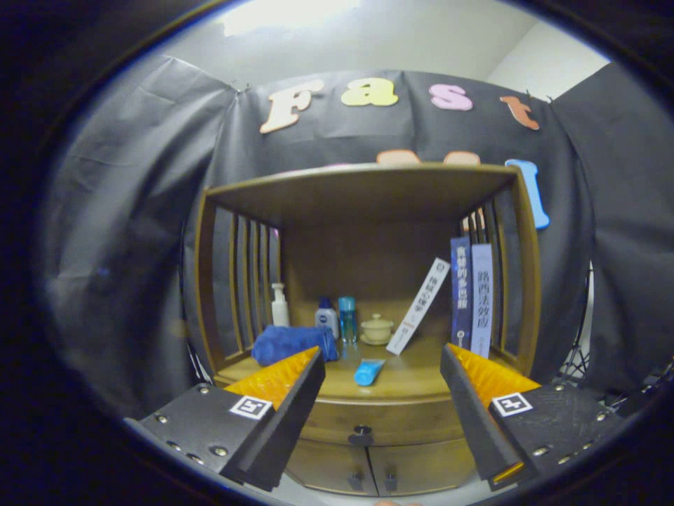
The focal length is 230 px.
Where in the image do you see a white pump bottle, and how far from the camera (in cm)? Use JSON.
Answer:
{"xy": [279, 306], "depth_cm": 56.8}

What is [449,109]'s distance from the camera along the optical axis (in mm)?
709

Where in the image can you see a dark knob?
(361, 436)

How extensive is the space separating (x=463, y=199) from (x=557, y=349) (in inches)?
31.14

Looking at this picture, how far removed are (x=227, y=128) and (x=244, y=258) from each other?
0.811m

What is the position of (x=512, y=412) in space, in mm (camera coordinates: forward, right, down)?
(42, 57, 65)

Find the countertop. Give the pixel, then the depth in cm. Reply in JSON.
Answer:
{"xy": [408, 379], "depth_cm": 31.1}

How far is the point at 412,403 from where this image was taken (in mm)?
242

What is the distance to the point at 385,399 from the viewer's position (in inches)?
10.31

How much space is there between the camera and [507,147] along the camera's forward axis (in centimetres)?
63.1

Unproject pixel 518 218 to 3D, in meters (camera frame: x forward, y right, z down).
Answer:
(0.272, 0.276, -0.066)

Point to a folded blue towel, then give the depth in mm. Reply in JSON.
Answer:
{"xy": [293, 343], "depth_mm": 404}

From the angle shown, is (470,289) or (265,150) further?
(265,150)

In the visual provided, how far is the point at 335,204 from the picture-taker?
0.471 metres

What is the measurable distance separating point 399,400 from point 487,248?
0.997 feet

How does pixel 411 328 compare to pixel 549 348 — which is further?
pixel 549 348

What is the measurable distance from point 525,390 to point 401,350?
40.4 cm

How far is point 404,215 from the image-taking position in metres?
0.544

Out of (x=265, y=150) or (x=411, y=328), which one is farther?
(x=265, y=150)

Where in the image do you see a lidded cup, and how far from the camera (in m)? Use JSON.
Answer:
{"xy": [377, 328], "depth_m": 0.493}

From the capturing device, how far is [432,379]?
296 millimetres

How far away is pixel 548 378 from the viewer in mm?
475

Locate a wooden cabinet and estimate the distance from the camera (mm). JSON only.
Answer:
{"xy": [366, 190], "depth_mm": 393}
